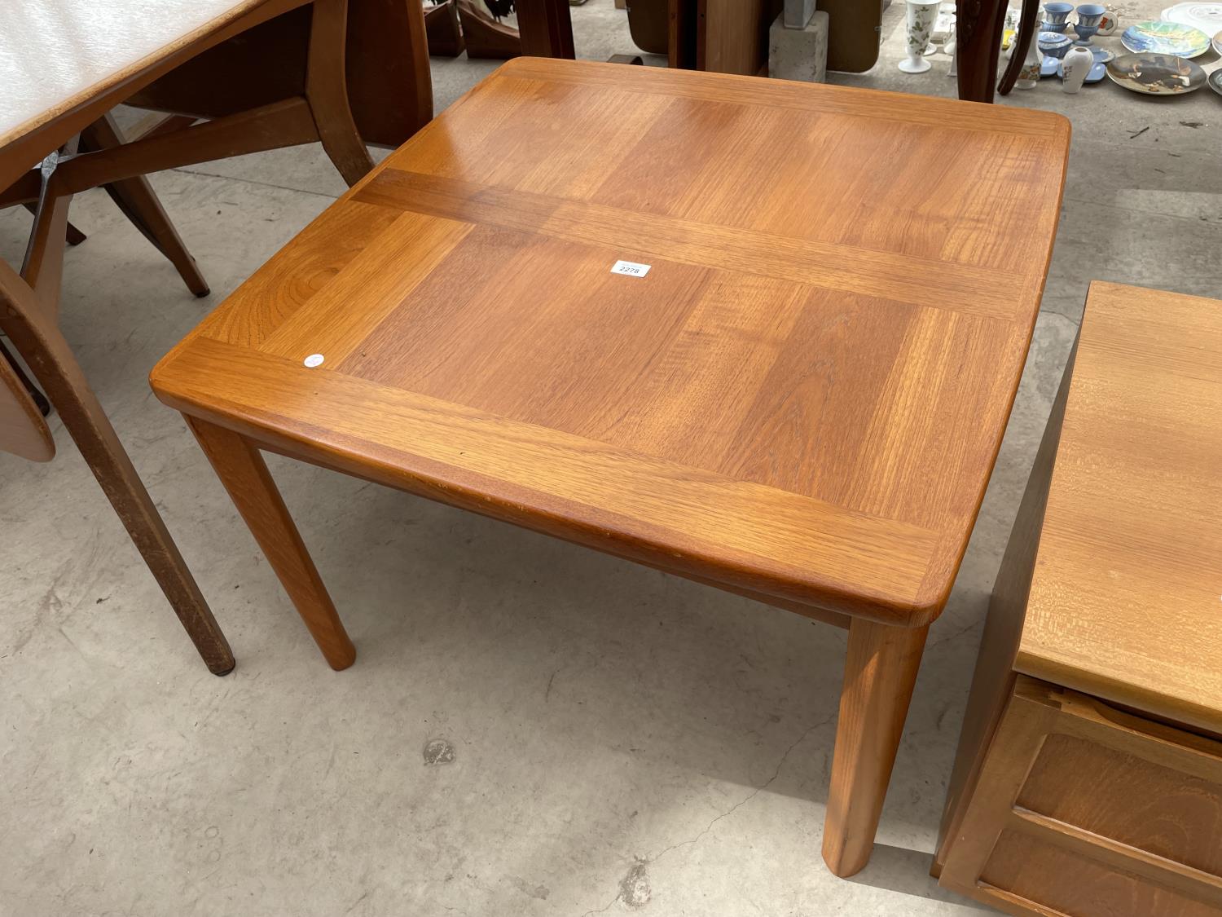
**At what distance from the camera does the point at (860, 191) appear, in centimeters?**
It's 156.1 centimeters away.

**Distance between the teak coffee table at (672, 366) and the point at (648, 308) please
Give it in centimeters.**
approx 10.8 centimeters

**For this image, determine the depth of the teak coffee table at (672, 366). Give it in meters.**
Around 1.353 meters.

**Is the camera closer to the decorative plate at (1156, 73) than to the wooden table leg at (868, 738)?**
no

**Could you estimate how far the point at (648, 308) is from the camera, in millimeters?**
Estimated at 1431 millimeters.

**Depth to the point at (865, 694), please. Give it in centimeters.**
Around 125.8 centimeters.

